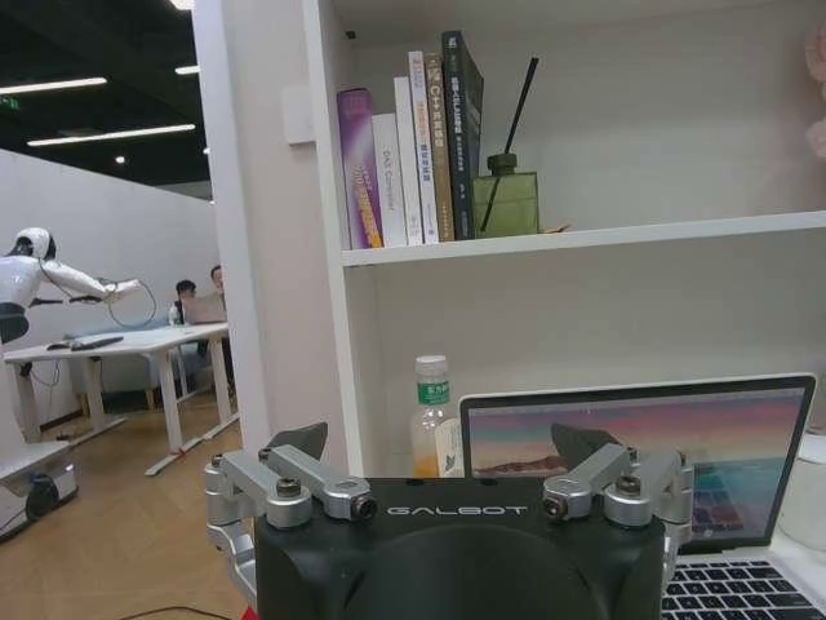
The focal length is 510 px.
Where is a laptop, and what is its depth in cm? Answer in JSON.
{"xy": [738, 426], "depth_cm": 44.3}
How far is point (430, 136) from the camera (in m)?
0.634
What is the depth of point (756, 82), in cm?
76.9
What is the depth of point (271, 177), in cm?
84.9
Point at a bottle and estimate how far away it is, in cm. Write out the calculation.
Position in the image: (431, 367)
Endpoints: (413, 416), (452, 416)
Apparent span = 452 - 413 = 39 px
Actual span ≈ 4.9 cm
Distance from the camera = focal length · actual span / apparent span = 510 · 4.9 / 39 = 64.1 cm
